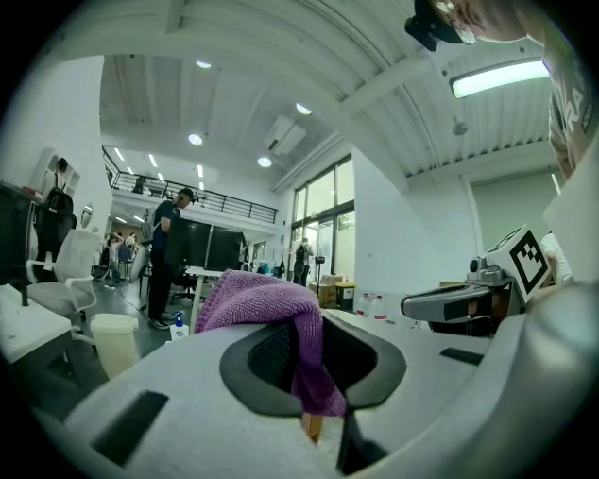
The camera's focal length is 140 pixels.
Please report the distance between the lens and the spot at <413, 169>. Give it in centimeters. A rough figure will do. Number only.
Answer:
203
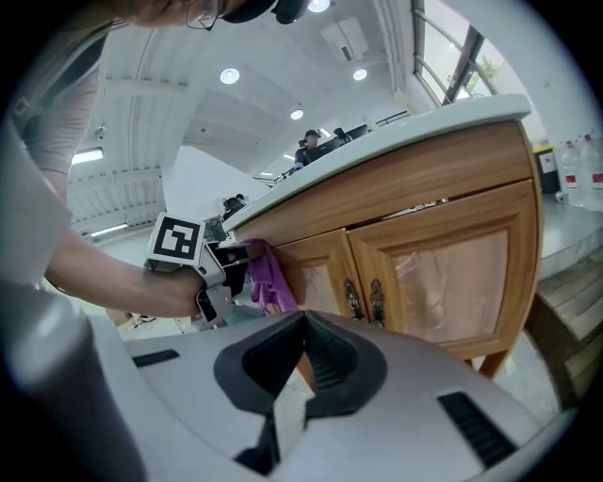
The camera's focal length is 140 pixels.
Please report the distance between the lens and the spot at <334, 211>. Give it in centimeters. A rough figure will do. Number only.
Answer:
20
